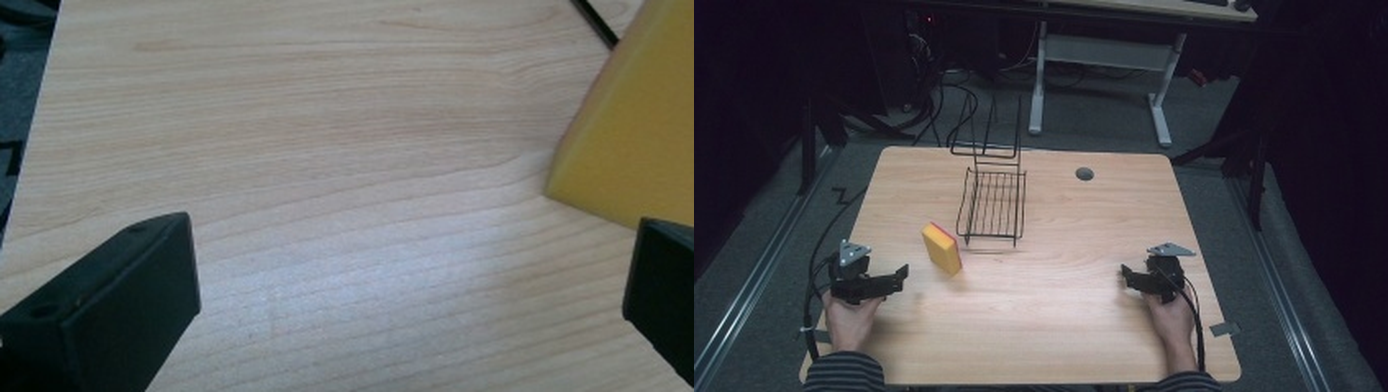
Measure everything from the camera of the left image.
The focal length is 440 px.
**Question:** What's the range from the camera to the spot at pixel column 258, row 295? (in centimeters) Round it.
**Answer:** 14 cm

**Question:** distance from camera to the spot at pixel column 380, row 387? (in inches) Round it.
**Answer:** 5 in

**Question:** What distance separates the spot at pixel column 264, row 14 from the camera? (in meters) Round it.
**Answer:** 0.23 m

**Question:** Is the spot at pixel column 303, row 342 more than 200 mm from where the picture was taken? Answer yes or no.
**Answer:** no

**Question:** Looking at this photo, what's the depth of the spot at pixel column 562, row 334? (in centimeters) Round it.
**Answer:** 14 cm

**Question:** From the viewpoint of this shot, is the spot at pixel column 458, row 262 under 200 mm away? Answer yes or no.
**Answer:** yes

